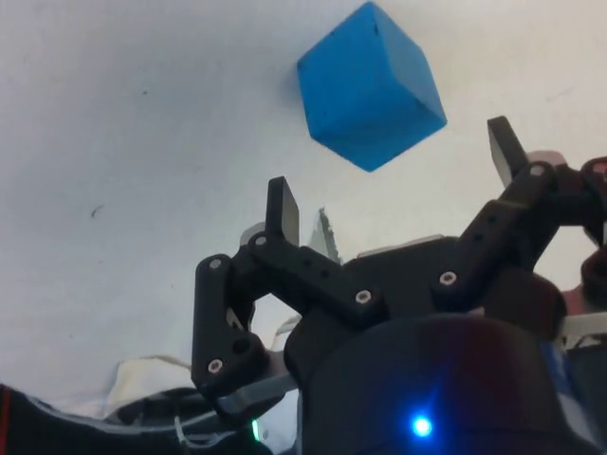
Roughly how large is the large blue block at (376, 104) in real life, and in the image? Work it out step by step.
True span ≈ 6.8 cm
Edges: (322, 40), (411, 146)
Span in the image = sqrt((411 - 322)^2 + (146 - 40)^2) = 138 px
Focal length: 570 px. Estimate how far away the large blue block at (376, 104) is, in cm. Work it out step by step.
Depth = focal length * true span / span in the image = 570 * 6.8 / 138 = 28.1 cm
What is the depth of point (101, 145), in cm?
33.2
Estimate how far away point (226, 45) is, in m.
0.284
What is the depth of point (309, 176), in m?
0.386
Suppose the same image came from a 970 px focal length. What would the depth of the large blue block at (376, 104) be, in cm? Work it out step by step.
Depth = focal length * true span / span in the image = 970 * 6.8 / 138 = 47.8 cm
